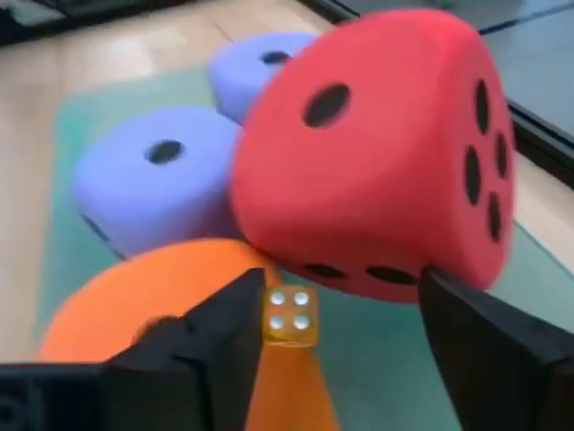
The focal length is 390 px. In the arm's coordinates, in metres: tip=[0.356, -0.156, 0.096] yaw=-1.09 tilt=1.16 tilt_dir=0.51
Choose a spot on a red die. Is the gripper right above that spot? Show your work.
Red die: pixel (385, 156)
Where the gripper would land: (341, 411)
Gap right in the image ≈ 0.012 m
Gap up in the image ≈ 0.019 m
Image right, in the arm's axes = (cos(yaw), sin(yaw)) = (cos(-1.09), sin(-1.09)) = (0.462, -0.887)
Image up, in the arm's axes = (-sin(yaw), cos(yaw)) = (0.887, 0.462)
Move = gap right · image right + gap up · image up = 0.012 · (0.462, -0.887) + 0.019 · (0.887, 0.462) = (0.022, -0.002) m
Target = tip + move = (0.356, -0.156) + (0.022, -0.002) = (0.378, -0.158) m
Length of the move = √(0.022² + (-0.002)²) = 0.022 m
Lined up (within 0.02 m)? 0.022 ≥ 0.02, so no
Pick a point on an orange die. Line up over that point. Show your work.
Orange die: pixel (124, 298)
Where the gripper would land: (341, 411)
Gap right in the image ≈ -0.068 m
Gap up in the image ≈ 0.005 m
Image right, in the arm's axes = (cos(yaw), sin(yaw)) = (cos(-1.09), sin(-1.09)) = (0.462, -0.887)
Image up, in the arm's axes = (-sin(yaw), cos(yaw)) = (0.887, 0.462)
Move = gap right · image right + gap up · image up = -0.068 · (0.462, -0.887) + 0.005 · (0.887, 0.462) = (-0.027, 0.063) m
Target = tip + move = (0.356, -0.156) + (-0.027, 0.063) = (0.329, -0.093) m
Length of the move = √((-0.027)² + 0.063²) = 0.069 m
Lined up before the move (within 0.02 m)? 0.069 ≥ 0.02, so no
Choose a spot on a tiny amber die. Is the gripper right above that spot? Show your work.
Tiny amber die: pixel (287, 314)
Where the gripper would land: (341, 411)
Gap right in the image ≈ -0.015 m
Gap up in the image ≈ -0.013 m (as if seen from straight overhead; perspective puts the point's pixel above the landing spot)
Image right, in the arm's axes = (cos(yaw), sin(yaw)) = (cos(-1.09), sin(-1.09)) = (0.462, -0.887)
Image up, in the arm's axes = (-sin(yaw), cos(yaw)) = (0.887, 0.462)
Move = gap right · image right + gap up · image up = -0.015 · (0.462, -0.887) + (-0.013) · (0.887, 0.462) = (-0.018, 0.007) m
Target = tip + move = (0.356, -0.156) + (-0.018, 0.007) = (0.338, -0.149) m
Length of the move = √((-0.018)² + 0.007²) = 0.019 m
Lined up (within 0.02 m)? 0.019 < 0.02, so yes
